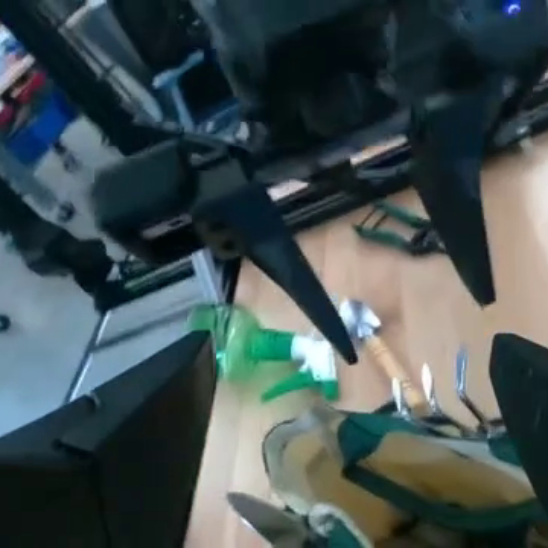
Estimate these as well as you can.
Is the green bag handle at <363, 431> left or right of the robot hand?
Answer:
Right
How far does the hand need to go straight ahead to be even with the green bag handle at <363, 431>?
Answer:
Approx. 5.0 in
